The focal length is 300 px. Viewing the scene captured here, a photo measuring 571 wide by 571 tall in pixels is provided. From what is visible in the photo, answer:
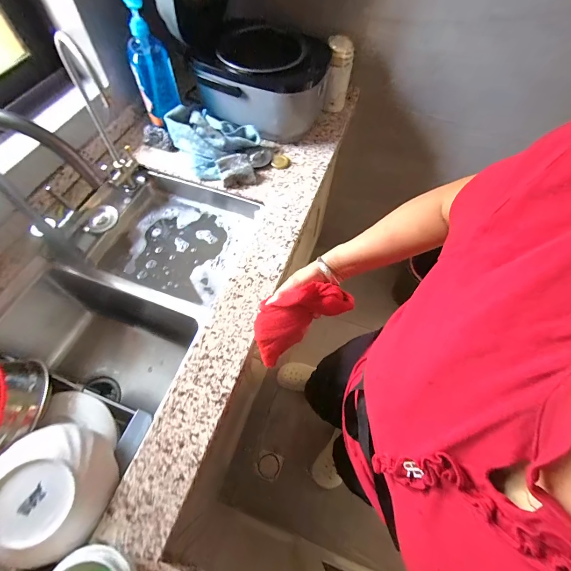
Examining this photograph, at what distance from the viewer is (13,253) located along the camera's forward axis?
26.24 inches

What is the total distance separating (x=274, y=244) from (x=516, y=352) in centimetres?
55.3

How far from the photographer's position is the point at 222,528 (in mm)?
881

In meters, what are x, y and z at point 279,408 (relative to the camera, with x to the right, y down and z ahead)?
(-0.027, 0.532, 1.304)

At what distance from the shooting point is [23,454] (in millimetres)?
448

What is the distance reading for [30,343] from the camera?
0.87 metres

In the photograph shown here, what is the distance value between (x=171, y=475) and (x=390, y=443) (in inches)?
14.98

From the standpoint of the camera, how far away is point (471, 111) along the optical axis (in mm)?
1004

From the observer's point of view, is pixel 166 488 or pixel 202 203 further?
pixel 202 203

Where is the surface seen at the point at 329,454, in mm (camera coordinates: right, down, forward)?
(177, 680, 1211)

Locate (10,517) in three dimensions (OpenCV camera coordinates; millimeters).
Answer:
(-373, 315, 408)

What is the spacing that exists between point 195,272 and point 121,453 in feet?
1.30

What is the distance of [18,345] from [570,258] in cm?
116.4

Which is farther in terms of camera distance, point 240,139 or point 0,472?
point 240,139

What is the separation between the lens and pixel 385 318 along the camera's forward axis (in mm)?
1539

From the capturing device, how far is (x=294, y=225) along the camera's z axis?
28.73 inches

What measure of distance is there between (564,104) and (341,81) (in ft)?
2.27

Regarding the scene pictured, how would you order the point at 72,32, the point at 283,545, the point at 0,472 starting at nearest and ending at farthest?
1. the point at 0,472
2. the point at 72,32
3. the point at 283,545

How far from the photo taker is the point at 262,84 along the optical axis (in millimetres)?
734

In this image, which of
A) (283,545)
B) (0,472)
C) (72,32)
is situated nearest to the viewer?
(0,472)

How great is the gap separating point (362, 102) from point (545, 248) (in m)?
1.05

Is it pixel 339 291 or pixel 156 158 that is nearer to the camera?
pixel 339 291

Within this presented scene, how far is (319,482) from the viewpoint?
3.761 ft
